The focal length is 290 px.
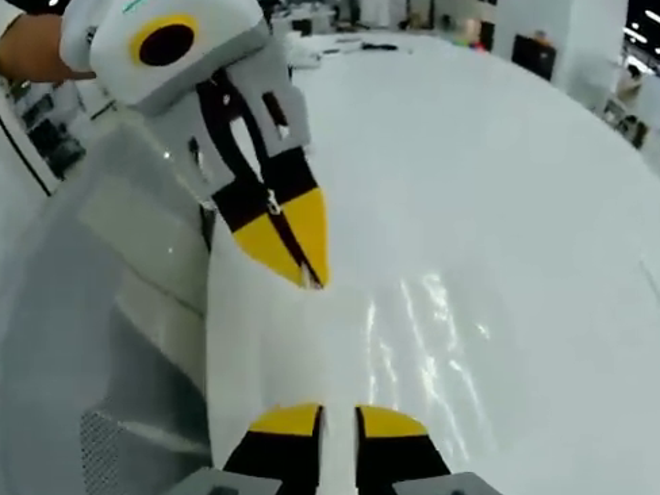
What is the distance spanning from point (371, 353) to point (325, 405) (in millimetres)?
54

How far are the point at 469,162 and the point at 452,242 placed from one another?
0.548 ft

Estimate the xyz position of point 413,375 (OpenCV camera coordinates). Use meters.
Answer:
(0.064, 0.097, 0.197)

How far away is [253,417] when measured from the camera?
0.184 meters

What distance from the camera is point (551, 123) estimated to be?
48.7 cm

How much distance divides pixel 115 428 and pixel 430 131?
1.758ft

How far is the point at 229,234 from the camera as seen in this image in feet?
1.003

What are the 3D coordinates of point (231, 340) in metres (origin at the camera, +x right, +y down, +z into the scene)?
(-0.085, 0.079, 0.227)

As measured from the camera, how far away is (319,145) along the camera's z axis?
16.15 inches

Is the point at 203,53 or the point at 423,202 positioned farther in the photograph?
the point at 423,202

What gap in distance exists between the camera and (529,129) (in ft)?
1.485

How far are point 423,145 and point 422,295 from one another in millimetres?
259

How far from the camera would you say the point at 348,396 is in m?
0.191

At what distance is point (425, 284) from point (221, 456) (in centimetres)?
22.6

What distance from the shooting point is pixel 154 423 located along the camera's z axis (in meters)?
0.160

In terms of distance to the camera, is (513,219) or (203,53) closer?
(203,53)

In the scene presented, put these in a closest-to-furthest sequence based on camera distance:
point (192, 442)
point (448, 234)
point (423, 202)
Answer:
point (192, 442), point (448, 234), point (423, 202)

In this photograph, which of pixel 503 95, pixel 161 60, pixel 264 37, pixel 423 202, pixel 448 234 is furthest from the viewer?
pixel 503 95

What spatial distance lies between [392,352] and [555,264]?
215 millimetres

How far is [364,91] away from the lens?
0.560 metres

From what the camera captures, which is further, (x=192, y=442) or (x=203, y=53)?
(x=192, y=442)

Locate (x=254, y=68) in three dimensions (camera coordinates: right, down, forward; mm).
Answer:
(-37, -89, 118)

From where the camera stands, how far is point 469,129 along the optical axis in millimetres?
437
